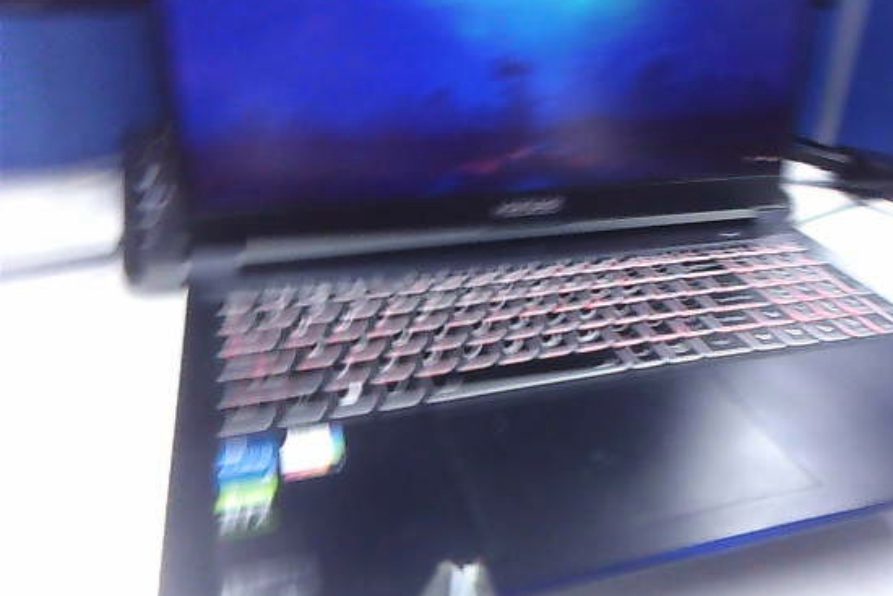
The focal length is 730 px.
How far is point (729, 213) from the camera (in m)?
0.475
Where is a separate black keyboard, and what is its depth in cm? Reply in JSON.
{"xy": [351, 348], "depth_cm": 31.9}
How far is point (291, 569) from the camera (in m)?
0.214
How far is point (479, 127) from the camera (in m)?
0.397
